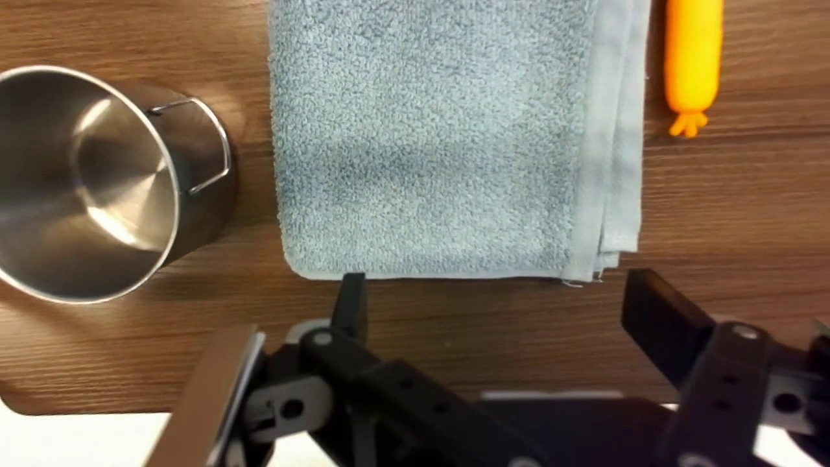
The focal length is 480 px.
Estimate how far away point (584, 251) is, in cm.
21.6
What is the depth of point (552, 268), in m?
0.222
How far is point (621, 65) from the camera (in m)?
0.195
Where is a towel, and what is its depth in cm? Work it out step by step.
Location: (456, 161)
Edge pixels: (274, 140), (640, 140)
Size in the image = 640 - 274 = 366 px
Physical size ≈ 16.8 cm
Depth = focal length × physical size / size in the image = 480 × 16.8 / 366 = 22.0 cm
